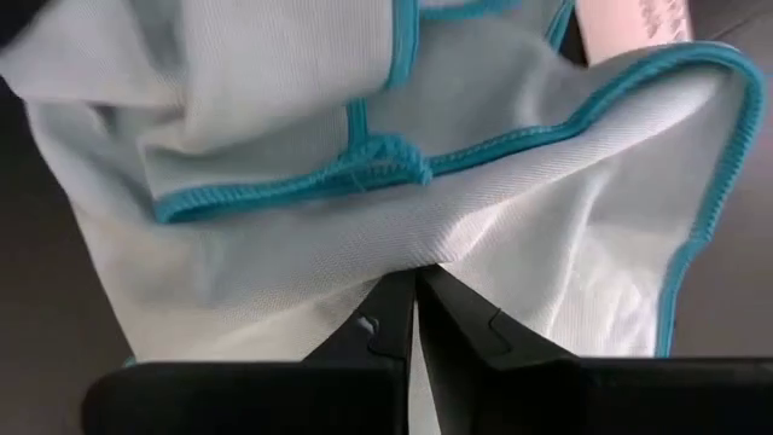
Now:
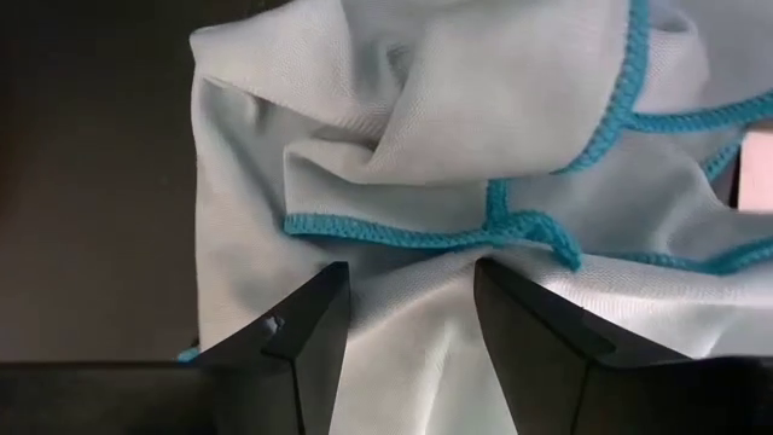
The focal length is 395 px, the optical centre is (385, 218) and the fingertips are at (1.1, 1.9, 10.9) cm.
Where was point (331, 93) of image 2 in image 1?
[143, 79]
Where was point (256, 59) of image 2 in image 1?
[63, 69]
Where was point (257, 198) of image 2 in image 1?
[127, 201]
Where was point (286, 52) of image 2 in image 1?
[86, 55]
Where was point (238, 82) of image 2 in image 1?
[59, 94]
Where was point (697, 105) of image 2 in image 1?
out of view
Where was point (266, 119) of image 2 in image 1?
[116, 124]
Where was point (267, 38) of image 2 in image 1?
[57, 42]
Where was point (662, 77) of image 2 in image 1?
out of view
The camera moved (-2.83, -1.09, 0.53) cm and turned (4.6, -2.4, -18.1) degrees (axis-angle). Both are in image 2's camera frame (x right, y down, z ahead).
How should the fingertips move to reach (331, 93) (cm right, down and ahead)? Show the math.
Same point in image 1: (143, 79)
Lens distortion: small
Corrected for the turn = (143, 79) rotated by (-4.6, 2.4, 18.1) degrees = (219, 54)
Disparity in x = 219 - 331 = -112 px
Pixels from centre = 219 - 385 = -166 px
Depth = (focal length · move right - pixels from centre · move ahead) / disparity = (395 · (-2.83) - (-166) · 0.53) / (-112) = (-1117.85 - (-87.98)) / (-112) = -1029.87 / (-112) = 9.2 cm
Right of the camera = (x - centre x) · depth / focal length = (331 - 385) · 9.2 / 395 = -1.3 cm
Down from the camera = (y - centre y) · depth / focal length = (93 - 218) · 9.2 / 395 = -2.9 cm
Offset = (right, down, depth) - fingertips = (-1.3, -2.9, 9.2) - (1.1, 1.9, 10.9) = (-2.4, -4.8, -1.7) cm
Would the fingertips close on that exact spot? no
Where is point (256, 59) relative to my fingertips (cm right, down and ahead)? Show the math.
Same point in image 1: (63, 69)
Lens distortion: small
Corrected for the turn = (63, 69) rotated by (-4.6, 2.4, 18.1) degrees = (153, 24)
Disparity in x = 153 - 256 = -103 px
Pixels from centre = 153 - 385 = -232 px
Depth = (focal length · move right - pixels from centre · move ahead) / disparity = (395 · (-2.83) - (-232) · 0.53) / (-103) = (-1117.85 - (-122.96)) / (-103) = -994.89 / (-103) = 9.7 cm
Right of the camera = (x - centre x) · depth / focal length = (256 - 385) · 9.7 / 395 = -3.2 cm
Down from the camera = (y - centre y) · depth / focal length = (59 - 218) · 9.7 / 395 = -3.9 cm
Offset = (right, down, depth) - fingertips = (-3.2, -3.9, 9.7) - (1.1, 1.9, 10.9) = (-4.3, -5.8, -1.2) cm
Would the fingertips close on that exact spot? no
